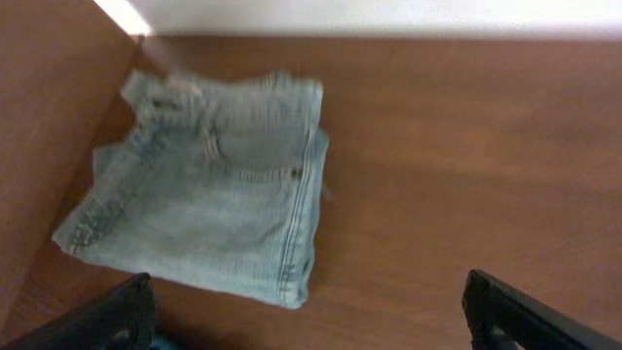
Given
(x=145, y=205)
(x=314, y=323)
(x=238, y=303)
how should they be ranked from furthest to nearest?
1. (x=145, y=205)
2. (x=238, y=303)
3. (x=314, y=323)

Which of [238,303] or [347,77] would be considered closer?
[238,303]

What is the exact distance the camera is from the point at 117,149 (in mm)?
342

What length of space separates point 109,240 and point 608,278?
411 millimetres

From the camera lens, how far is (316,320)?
10.45 inches

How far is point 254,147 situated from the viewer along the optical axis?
29.3 cm

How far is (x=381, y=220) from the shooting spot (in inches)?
11.05

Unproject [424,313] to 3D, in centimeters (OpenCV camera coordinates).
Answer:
(8.9, 10.8, 24.6)

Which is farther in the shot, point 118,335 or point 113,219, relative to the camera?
point 113,219

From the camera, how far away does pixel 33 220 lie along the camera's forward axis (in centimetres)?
36.0

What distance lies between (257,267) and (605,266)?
257mm

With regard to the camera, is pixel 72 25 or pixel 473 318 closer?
pixel 473 318

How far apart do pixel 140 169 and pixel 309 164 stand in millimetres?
183

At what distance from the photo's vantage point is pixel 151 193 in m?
0.314

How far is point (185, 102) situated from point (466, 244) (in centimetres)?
30.0

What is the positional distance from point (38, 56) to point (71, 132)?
0.290ft

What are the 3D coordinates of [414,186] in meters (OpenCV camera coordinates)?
(0.093, 0.011, 0.283)

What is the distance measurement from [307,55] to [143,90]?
186 mm

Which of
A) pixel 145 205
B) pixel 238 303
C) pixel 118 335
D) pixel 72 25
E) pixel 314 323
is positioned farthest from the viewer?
pixel 72 25

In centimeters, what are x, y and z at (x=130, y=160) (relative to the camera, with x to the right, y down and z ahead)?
(-18.6, -1.5, 32.8)

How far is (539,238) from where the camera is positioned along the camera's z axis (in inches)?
9.56

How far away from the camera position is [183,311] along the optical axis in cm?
30.0

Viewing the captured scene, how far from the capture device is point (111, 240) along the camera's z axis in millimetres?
300
